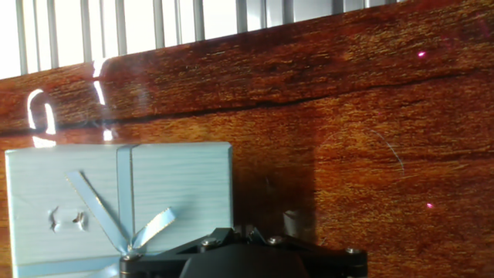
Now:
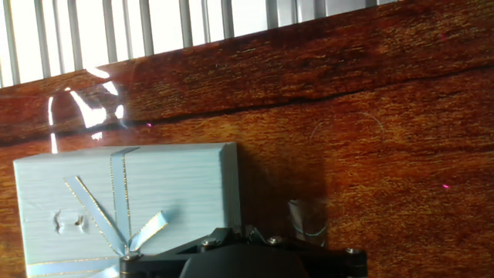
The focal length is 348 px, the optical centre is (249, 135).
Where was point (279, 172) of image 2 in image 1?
[244, 175]
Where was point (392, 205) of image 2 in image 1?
[354, 212]
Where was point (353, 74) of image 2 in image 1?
[319, 80]
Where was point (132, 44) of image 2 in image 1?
[106, 44]
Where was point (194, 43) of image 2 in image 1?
[166, 45]
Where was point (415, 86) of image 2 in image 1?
[378, 93]
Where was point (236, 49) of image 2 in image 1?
[206, 51]
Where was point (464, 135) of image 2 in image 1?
[426, 144]
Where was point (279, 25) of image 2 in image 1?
[249, 29]
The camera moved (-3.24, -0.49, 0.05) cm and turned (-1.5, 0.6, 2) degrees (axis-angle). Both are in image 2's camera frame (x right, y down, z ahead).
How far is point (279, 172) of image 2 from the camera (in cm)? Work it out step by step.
Match in image 1: (244, 175)
Lens distortion: small
With the camera's turn undone = (244, 175) rotated by (1.5, -0.6, -2) degrees = (242, 166)
Disparity in x = 242 - 279 = -37 px
Pixels from centre = 242 - 249 = -7 px
Depth = (focal length * move right - pixels from centre * move ahead) / disparity = (348 * (-3.24) - (-7) * 0.05) / (-37) = (-1127.52 - (-0.35)) / (-37) = -1127.17 / (-37) = 30.5 cm
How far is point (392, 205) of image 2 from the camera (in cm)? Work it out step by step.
Match in image 1: (354, 212)
Lens distortion: small
With the camera's turn undone = (354, 212) rotated by (1.5, -0.6, -2) degrees = (352, 199)
Disparity in x = 352 - 392 = -40 px
Pixels from centre = 352 - 249 = 103 px
Depth = (focal length * move right - pixels from centre * move ahead) / disparity = (348 * (-3.24) - 103 * 0.05) / (-40) = (-1127.52 - 5.15) / (-40) = -1132.67 / (-40) = 28.3 cm
